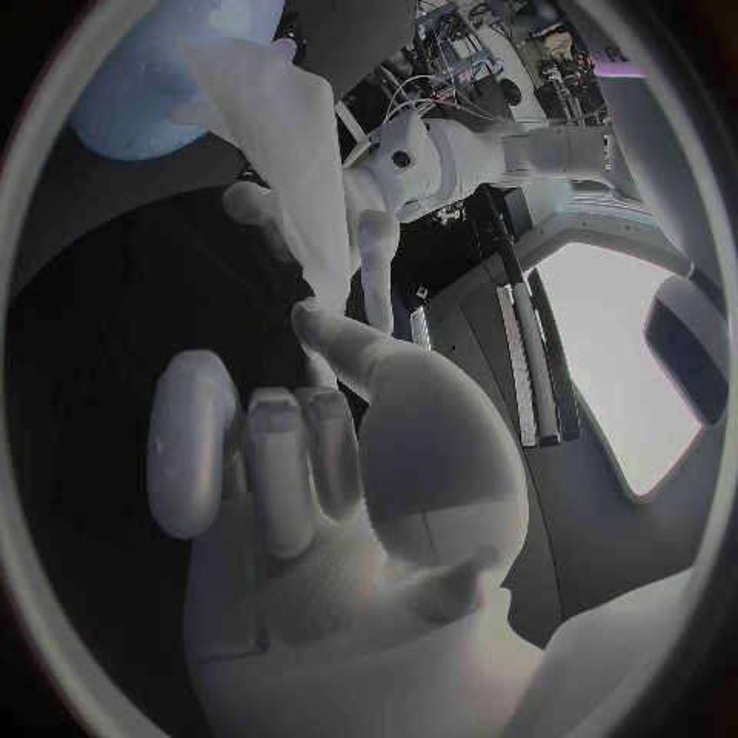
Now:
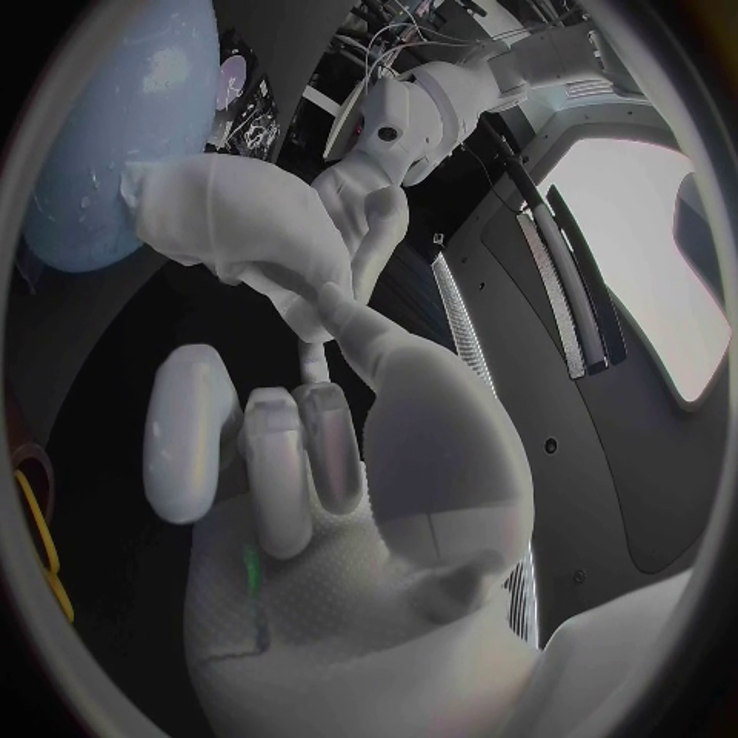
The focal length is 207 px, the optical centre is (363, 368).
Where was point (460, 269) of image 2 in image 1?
[436, 327]
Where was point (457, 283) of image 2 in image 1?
[430, 339]
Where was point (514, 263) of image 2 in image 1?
[487, 336]
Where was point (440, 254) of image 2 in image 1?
[421, 307]
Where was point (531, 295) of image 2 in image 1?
[497, 369]
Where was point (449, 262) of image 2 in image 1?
[428, 317]
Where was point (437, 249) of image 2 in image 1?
[419, 302]
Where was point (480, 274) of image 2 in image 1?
[453, 337]
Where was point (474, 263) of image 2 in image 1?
[450, 325]
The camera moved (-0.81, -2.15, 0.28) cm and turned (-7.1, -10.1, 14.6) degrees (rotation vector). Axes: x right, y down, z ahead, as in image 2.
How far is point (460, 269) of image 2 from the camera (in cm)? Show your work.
Match in image 1: (436, 327)
Lens distortion: too large to triangulate
Estimated depth ≈ 211.1 cm
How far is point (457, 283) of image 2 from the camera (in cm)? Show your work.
Match in image 1: (430, 339)
Lens distortion: too large to triangulate
Estimated depth ≈ 208.6 cm
